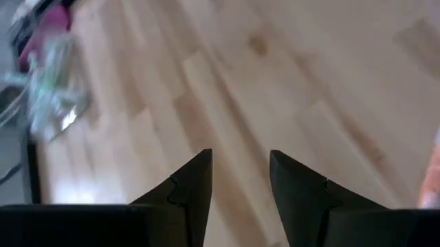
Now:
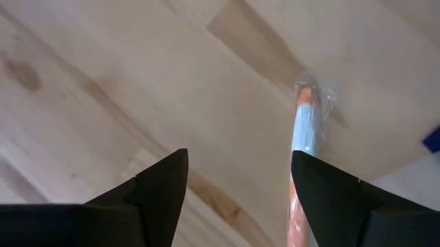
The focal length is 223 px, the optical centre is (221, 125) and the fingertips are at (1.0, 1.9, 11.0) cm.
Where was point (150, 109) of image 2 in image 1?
[335, 77]
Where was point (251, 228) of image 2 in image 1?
[390, 172]
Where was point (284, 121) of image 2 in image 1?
out of view
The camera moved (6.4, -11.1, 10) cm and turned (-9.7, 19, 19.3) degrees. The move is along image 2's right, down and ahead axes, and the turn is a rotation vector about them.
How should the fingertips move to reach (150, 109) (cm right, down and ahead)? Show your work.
In image 1: (335, 77)
Lens distortion: small
Without the rotation = (335, 77) rotated by (9.7, -19, -19.3) degrees = (231, 20)
Disparity in y = 20 - 109 = -89 px
Pixels from centre = 20 - 125 = -105 px
Depth = (focal length * move down - pixels from centre * move ahead) / disparity = (223 * (-11.1) - (-105) * 10) / (-89) = (-2475.3 - (-1050)) / (-89) = -1425.3 / (-89) = 16.0 cm
Right of the camera = (x - centre x) * depth / focal length = (150 - 221) * 16.0 / 223 = -5.1 cm
Down from the camera = (y - centre y) * depth / focal length = (109 - 125) * 16.0 / 223 = -1.1 cm
From the fingertips = (right, down, depth) - fingertips = (-5.1, -1.1, 16.0) - (1.0, 1.9, 11.0) = (-6.1, -3.0, 5.0) cm
Would closing now pinch that exact spot? no
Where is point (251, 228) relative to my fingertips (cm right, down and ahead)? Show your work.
In image 1: (390, 172)
Lens distortion: small
Without the rotation = (390, 172) rotated by (9.7, -19, -19.3) degrees = (294, 92)
Disparity in y = 92 - 228 = -136 px
Pixels from centre = 92 - 125 = -33 px
Depth = (focal length * move down - pixels from centre * move ahead) / disparity = (223 * (-11.1) - (-33) * 10) / (-136) = (-2475.3 - (-330)) / (-136) = -2145.3 / (-136) = 15.8 cm
Right of the camera = (x - centre x) * depth / focal length = (251 - 221) * 15.8 / 223 = 2.1 cm
Down from the camera = (y - centre y) * depth / focal length = (228 - 125) * 15.8 / 223 = 7.3 cm
From the fingertips = (right, down, depth) - fingertips = (2.1, 7.3, 15.8) - (1.0, 1.9, 11.0) = (1.1, 5.4, 4.8) cm
Would closing now pinch that exact spot? no
